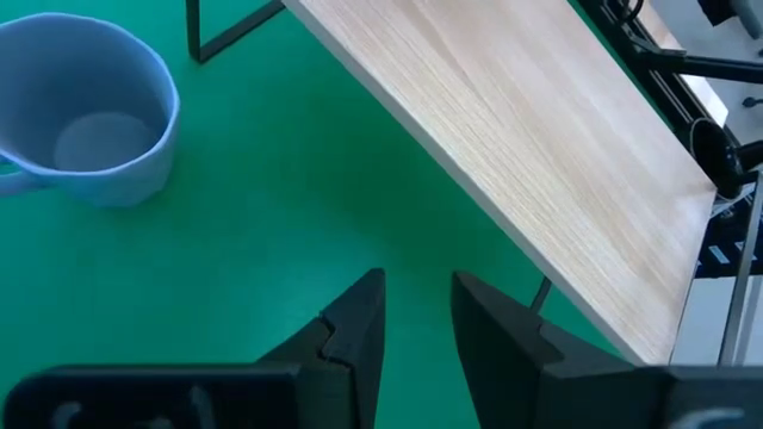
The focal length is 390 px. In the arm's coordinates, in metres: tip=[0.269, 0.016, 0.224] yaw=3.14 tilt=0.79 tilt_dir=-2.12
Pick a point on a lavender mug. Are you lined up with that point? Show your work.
Lavender mug: at (87, 113)
Going straight down, the gripper lands at: (265, 319)
Offset right in the image: about -0.136 m
Offset up in the image: about 0.136 m
Image right, in the arm's axes = (cos(yaw), sin(yaw)) = (cos(3.14), sin(3.14)) = (-1.000, 0.002)
Image up, in the arm's axes = (-sin(yaw), cos(yaw)) = (-0.002, -1.000)
Move = offset right * image right + offset up * image up = -0.136 * (-1.000, 0.002) + 0.136 * (-0.002, -1.000) = (0.136, -0.136) m
New position = tip + move = (0.269, 0.016) + (0.136, -0.136) = (0.405, -0.120) m
Distance to move = sqrt(0.136^2 + (-0.136)^2) = 0.192 m
Lined up (within 0.02 m)? 0.192 >= 0.02, so no
